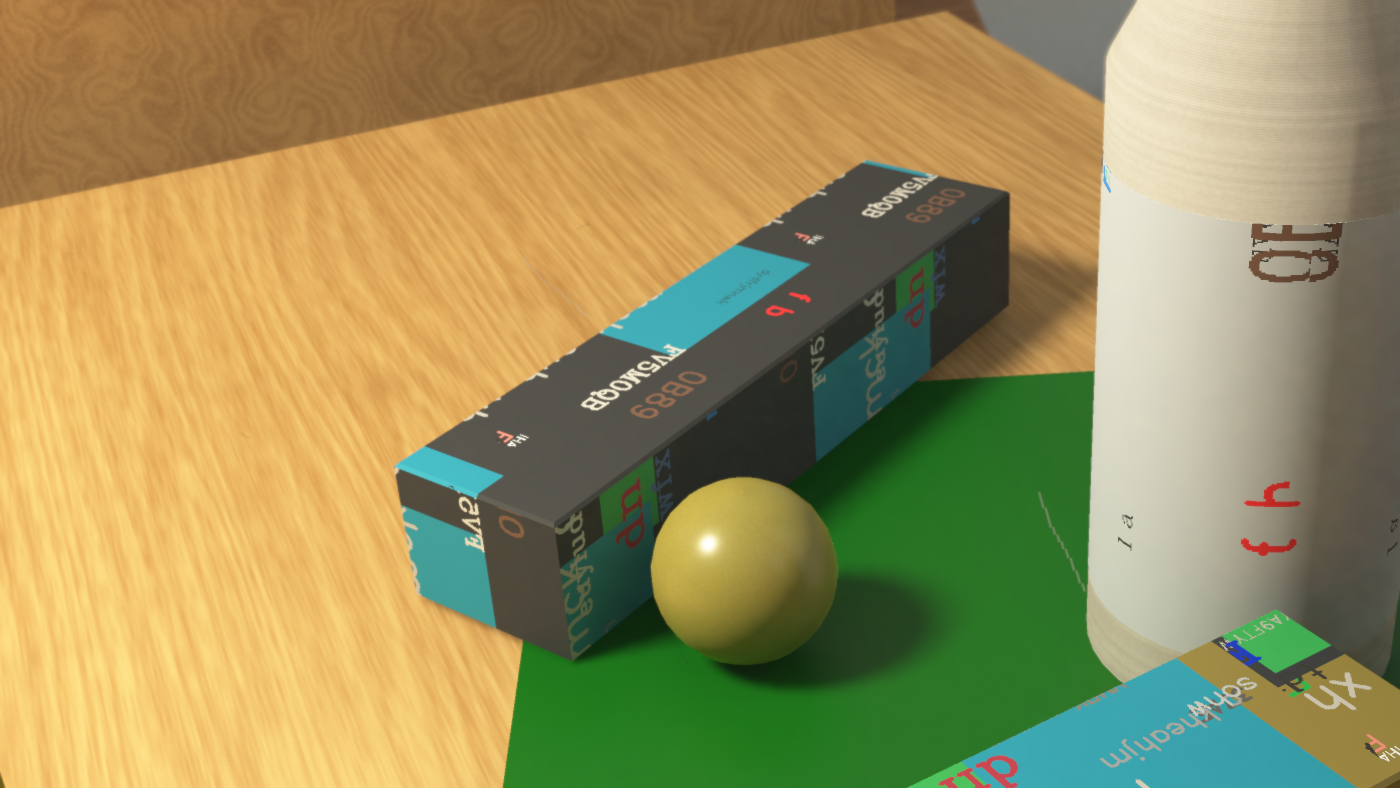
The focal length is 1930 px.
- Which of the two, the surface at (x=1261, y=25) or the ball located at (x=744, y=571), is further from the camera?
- The ball located at (x=744, y=571)
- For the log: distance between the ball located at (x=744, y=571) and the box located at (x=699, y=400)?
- 63mm
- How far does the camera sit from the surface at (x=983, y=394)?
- 509mm
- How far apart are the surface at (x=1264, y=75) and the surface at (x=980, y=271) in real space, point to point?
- 206mm
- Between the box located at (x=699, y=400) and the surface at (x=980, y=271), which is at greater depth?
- The surface at (x=980, y=271)
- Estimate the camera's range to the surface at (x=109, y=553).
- 476mm
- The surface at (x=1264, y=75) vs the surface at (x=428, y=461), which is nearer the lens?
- The surface at (x=1264, y=75)
